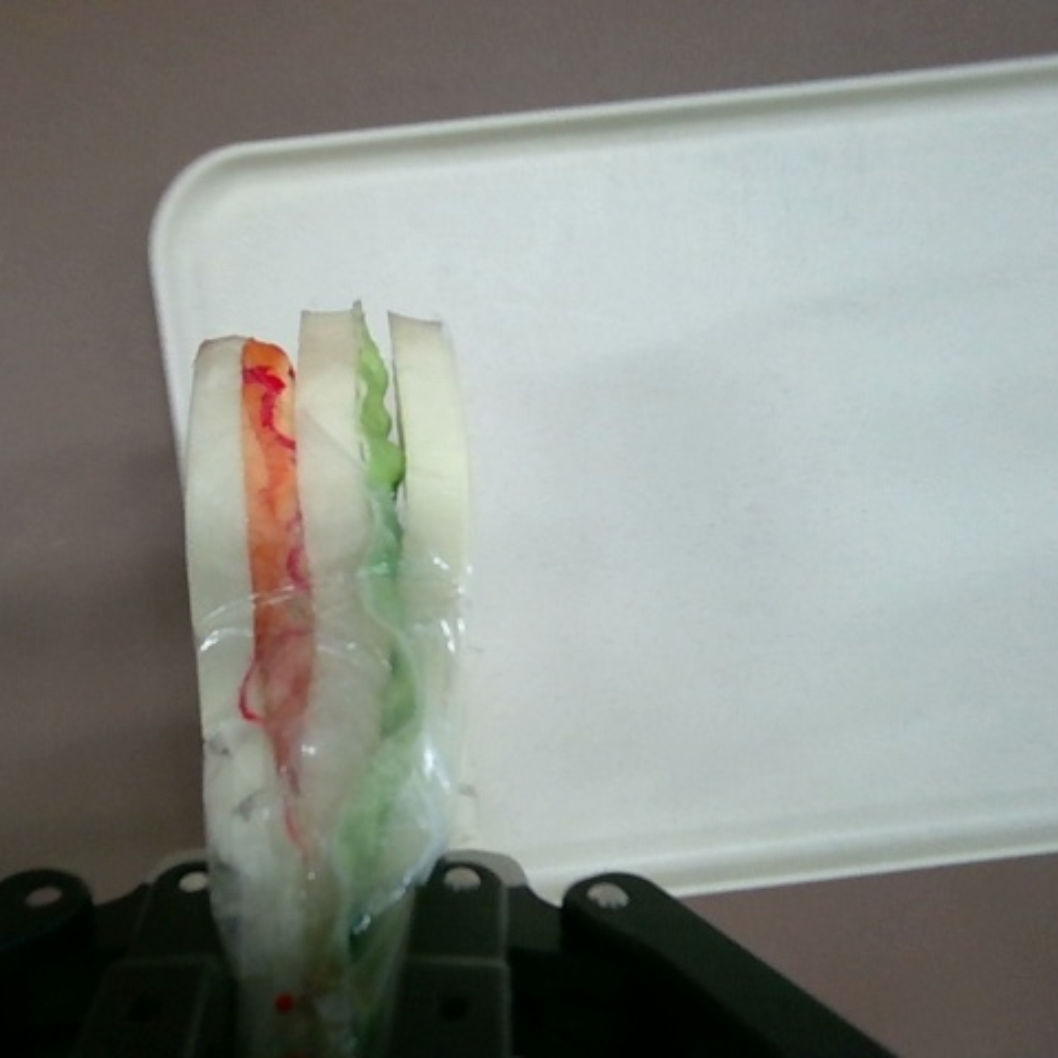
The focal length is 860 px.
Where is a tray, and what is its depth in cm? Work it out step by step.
Location: (790, 336)
Edge pixels: (629, 105), (714, 889)
Apparent size = sqrt((714 - 629)**2 + (889 - 105)**2) = 789 px
Actual size ~ 27.5 cm
Distance from the camera = focal length * actual size / apparent size = 860 * 27.5 / 789 = 30.0 cm
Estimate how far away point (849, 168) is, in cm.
28.2
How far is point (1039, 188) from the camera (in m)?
0.284
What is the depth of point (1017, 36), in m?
0.279
